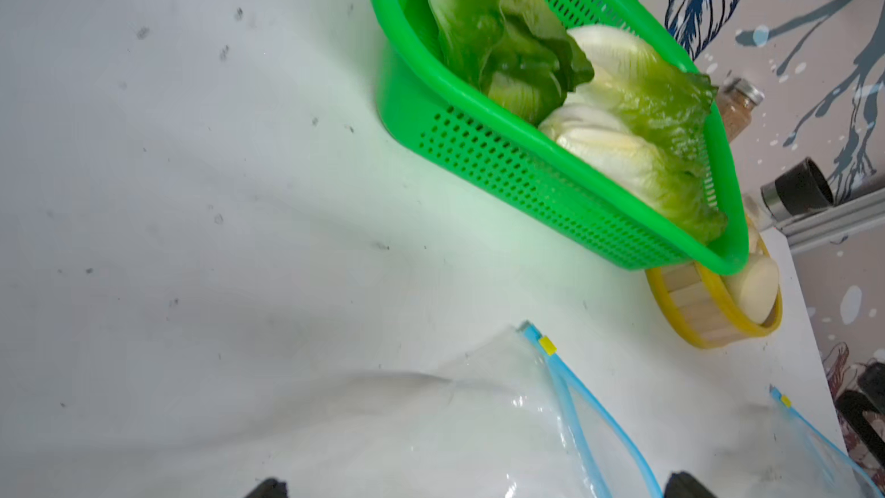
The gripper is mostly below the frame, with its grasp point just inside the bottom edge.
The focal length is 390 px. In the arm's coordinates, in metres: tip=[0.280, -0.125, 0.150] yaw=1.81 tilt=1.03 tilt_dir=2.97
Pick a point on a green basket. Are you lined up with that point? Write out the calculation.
Green basket: pixel (438, 114)
Where the gripper would land, going straight down: (325, 478)
Error right in the image ≈ 0.025 m
Error up in the image ≈ 0.199 m
Image right, in the arm's axes = (cos(yaw), sin(yaw)) = (cos(1.81), sin(1.81)) = (-0.237, 0.972)
Image up, in the arm's axes = (-sin(yaw), cos(yaw)) = (-0.972, -0.237)
Move = error right * image right + error up * image up = 0.025 * (-0.237, 0.972) + 0.199 * (-0.972, -0.237) = (-0.199, -0.023) m
Target = tip + move = (0.280, -0.125) + (-0.199, -0.023) = (0.081, -0.148) m
Distance to move = sqrt((-0.199)^2 + (-0.023)^2) = 0.200 m
Lined up (within 0.02 m)? 0.200 >= 0.02, so no
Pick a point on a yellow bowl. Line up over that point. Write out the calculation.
Yellow bowl: pixel (697, 304)
Where the gripper would land, going straight down: (325, 478)
Error right in the image ≈ 0.339 m
Error up in the image ≈ 0.146 m
Image right, in the arm's axes = (cos(yaw), sin(yaw)) = (cos(1.81), sin(1.81)) = (-0.237, 0.972)
Image up, in the arm's axes = (-sin(yaw), cos(yaw)) = (-0.972, -0.237)
Move = error right * image right + error up * image up = 0.339 * (-0.237, 0.972) + 0.146 * (-0.972, -0.237) = (-0.222, 0.295) m
Target = tip + move = (0.280, -0.125) + (-0.222, 0.295) = (0.058, 0.170) m
Distance to move = sqrt((-0.222)^2 + 0.295^2) = 0.369 m
Lined up before moving (within 0.02 m)? 0.369 >= 0.02, so no
